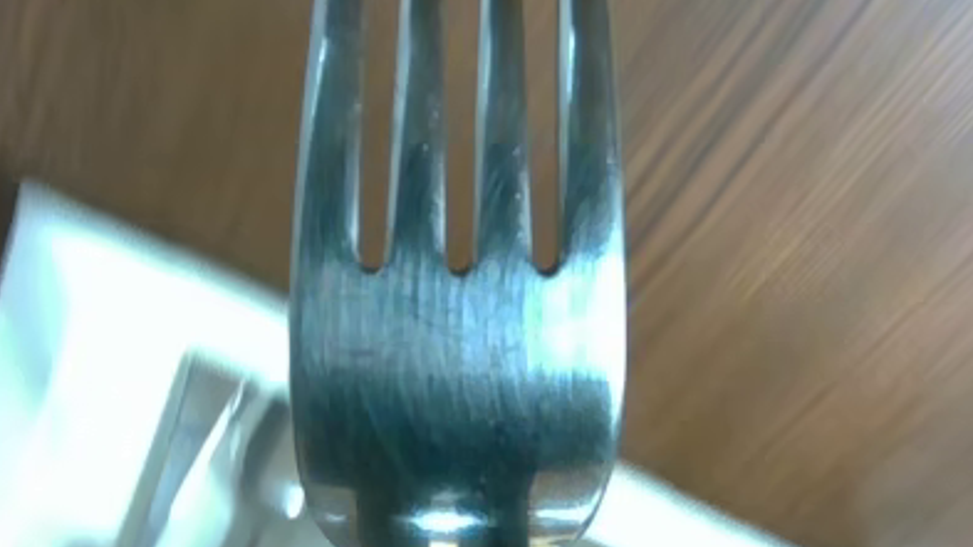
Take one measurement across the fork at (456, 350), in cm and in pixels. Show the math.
True span ~ 3.6 cm
Endpoints: (290, 350), (622, 350)
Span in pixels = 622 - 290 = 332 px
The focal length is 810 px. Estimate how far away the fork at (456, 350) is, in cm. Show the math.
Depth = focal length * true span / span in pixels = 810 * 3.6 / 332 = 8.8 cm
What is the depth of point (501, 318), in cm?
8.7
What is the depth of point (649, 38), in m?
0.201
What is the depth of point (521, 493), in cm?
8.8
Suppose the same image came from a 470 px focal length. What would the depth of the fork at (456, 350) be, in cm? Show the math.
Depth = focal length * true span / span in pixels = 470 * 3.6 / 332 = 5.1 cm
